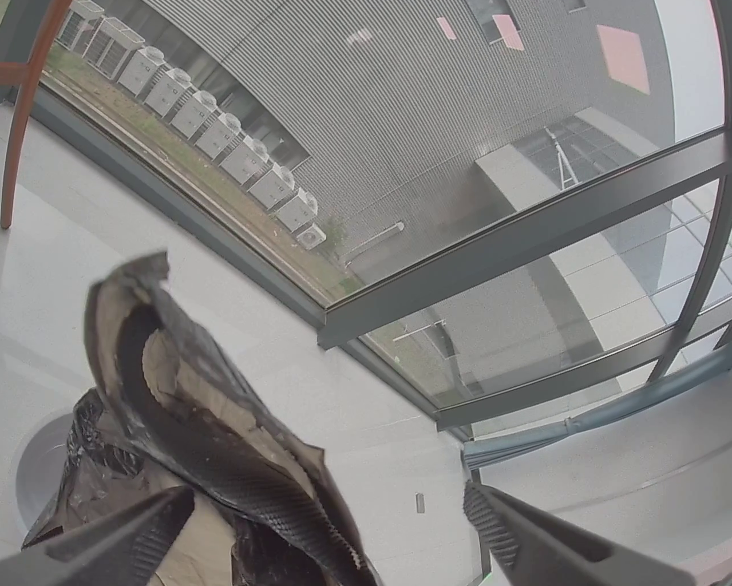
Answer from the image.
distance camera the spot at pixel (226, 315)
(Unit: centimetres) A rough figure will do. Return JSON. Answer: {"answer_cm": 84}
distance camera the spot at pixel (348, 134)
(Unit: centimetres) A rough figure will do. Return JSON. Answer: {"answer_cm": 80}
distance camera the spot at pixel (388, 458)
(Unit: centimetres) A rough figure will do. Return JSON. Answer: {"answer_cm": 133}
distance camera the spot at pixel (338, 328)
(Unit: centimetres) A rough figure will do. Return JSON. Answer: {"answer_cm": 118}
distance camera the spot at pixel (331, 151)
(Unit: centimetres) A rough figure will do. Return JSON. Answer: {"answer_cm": 83}
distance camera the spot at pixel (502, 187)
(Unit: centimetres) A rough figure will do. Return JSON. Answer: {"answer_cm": 95}
